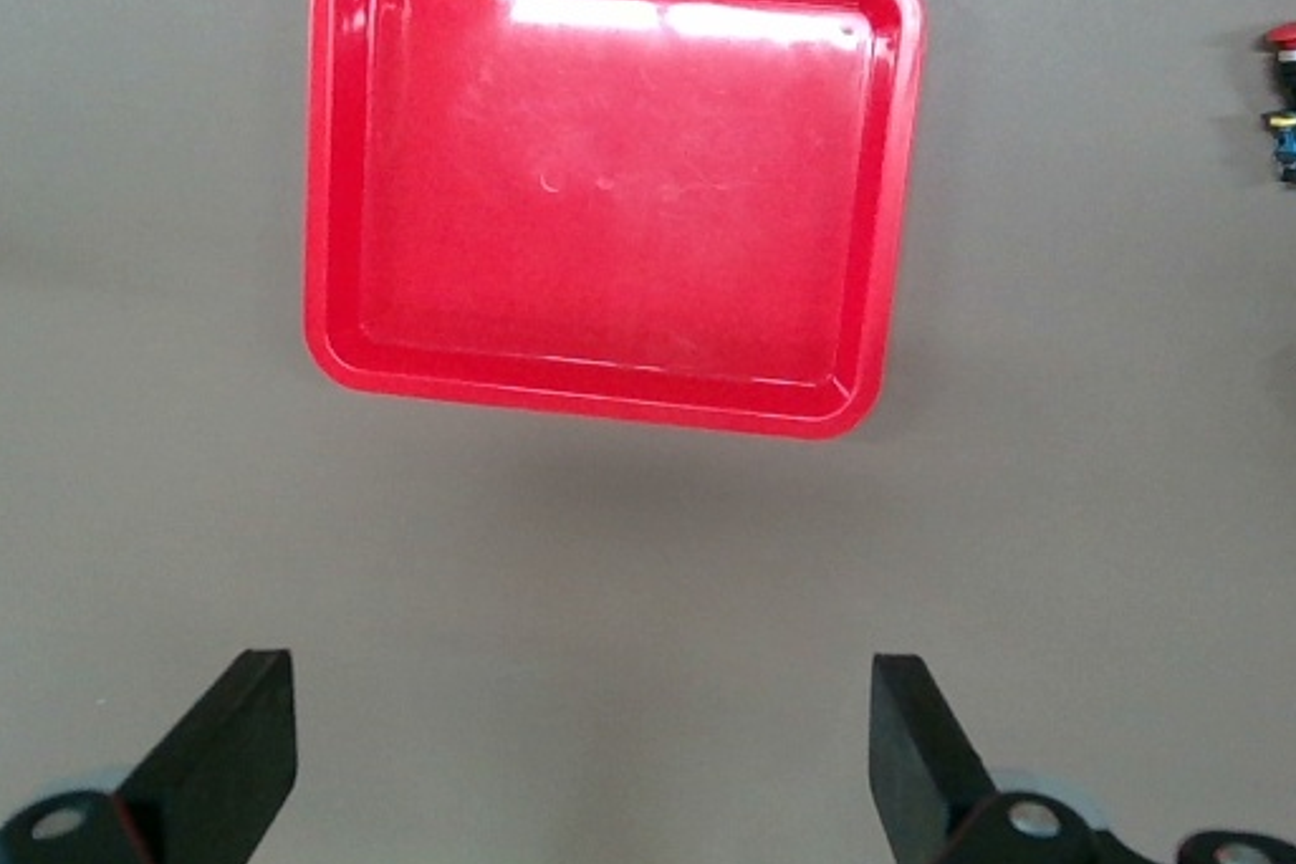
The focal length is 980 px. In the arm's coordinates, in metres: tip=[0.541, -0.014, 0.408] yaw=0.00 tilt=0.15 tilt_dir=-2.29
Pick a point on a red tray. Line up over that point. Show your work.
Red tray: at (607, 165)
Spot straight below the gripper: (700, 266)
Error right in the picture ≈ -0.053 m
Error up in the picture ≈ 0.059 m
Picture right, in the arm's axes = (cos(yaw), sin(yaw)) = (cos(0.00), sin(0.00)) = (1.000, 0.000)
Picture up, in the arm's axes = (-sin(yaw), cos(yaw)) = (0.000, 1.000)
Move = error right × picture right + error up × picture up = -0.053 × (1.000, 0.000) + 0.059 × (0.000, 1.000) = (-0.053, 0.059) m
New position = tip + move = (0.541, -0.014) + (-0.053, 0.059) = (0.488, 0.045) m
Distance to move = √((-0.053)² + 0.059²) = 0.079 m
Already lined up (within 0.02 m)? 0.079 ≥ 0.02, so no
